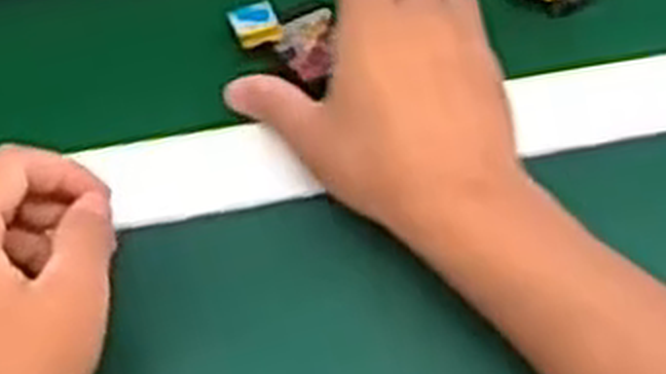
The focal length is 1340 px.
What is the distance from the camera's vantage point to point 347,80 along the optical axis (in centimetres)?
52.9

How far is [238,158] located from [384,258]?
0.271 feet

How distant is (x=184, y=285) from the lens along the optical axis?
536 millimetres

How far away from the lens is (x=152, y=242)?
54.4 cm

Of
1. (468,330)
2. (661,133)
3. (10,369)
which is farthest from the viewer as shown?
(661,133)

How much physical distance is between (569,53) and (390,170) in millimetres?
141

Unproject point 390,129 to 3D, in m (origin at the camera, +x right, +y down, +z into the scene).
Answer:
(0.022, -0.022, 0.516)

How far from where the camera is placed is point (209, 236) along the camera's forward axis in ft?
1.791

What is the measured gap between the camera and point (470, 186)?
1.648 feet

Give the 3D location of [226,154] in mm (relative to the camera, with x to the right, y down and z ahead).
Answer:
(-45, -14, 574)

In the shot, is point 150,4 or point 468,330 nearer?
point 468,330

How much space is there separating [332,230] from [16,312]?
134mm

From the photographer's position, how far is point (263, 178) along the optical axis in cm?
56.1

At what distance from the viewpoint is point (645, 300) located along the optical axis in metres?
0.471

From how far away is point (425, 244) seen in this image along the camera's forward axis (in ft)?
1.672

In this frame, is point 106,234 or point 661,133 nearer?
point 106,234

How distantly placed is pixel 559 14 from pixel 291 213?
16.5 centimetres

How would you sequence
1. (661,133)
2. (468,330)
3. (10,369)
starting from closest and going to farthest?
(10,369) < (468,330) < (661,133)

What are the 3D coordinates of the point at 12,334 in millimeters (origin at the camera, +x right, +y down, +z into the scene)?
(-109, 50, 466)

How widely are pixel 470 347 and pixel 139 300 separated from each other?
5.17 inches

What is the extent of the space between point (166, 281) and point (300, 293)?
53mm

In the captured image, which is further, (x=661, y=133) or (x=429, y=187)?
(x=661, y=133)

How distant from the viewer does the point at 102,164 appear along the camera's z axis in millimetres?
581
